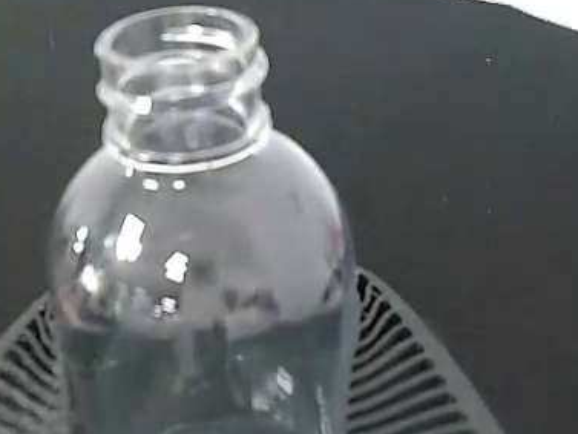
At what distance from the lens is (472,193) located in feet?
0.877

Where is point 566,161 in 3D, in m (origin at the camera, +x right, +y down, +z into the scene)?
(0.109, -0.022, 0.281)

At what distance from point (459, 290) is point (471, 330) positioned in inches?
0.62

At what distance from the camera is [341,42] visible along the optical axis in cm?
34.9

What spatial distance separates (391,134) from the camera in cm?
29.5

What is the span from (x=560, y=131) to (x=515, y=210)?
55mm

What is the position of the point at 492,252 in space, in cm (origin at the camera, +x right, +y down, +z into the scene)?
(7.0, 1.2, 24.6)

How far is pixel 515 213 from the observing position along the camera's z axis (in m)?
0.259

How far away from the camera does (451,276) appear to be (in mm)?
239

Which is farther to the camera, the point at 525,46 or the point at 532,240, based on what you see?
the point at 525,46

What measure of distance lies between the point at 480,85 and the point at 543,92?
2.6 cm

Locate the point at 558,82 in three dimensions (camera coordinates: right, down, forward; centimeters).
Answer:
(11.9, -6.0, 31.6)

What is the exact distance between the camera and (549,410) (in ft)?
0.667

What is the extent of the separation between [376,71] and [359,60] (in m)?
0.012

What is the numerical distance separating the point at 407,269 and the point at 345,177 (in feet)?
0.170

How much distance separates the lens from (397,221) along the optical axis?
25.8cm

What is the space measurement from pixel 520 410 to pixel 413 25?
215 mm

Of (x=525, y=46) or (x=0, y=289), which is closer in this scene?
(x=0, y=289)

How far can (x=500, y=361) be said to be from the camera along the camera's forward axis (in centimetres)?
21.5

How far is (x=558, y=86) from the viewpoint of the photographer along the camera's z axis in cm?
31.4
